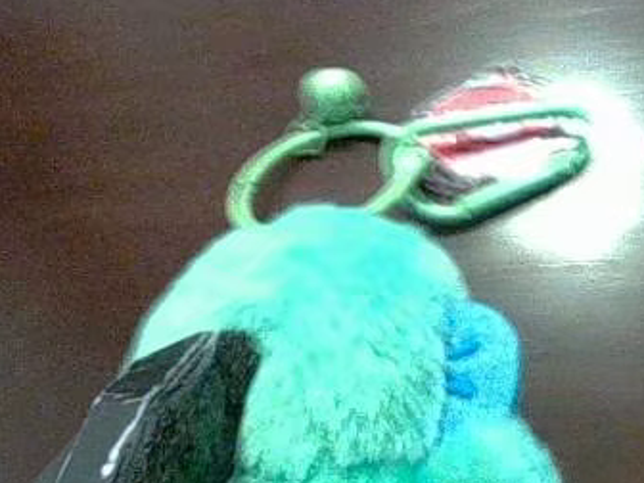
The camera sees the plush turquoise key charm near (367, 439) at a depth of 9.9 cm.
Between the surface at (508, 391) and the surface at (140, 98), the one that comes first in depth is the surface at (508, 391).
Given the surface at (480, 372) and the surface at (192, 152), the farther one from the lens is the surface at (192, 152).
The photo places the surface at (265, 179) at a depth of 17.9 cm.
From the lens, the surface at (514, 464) is about 9.5 cm away.
The distance between the lens and the surface at (198, 276) is 12.4 cm.
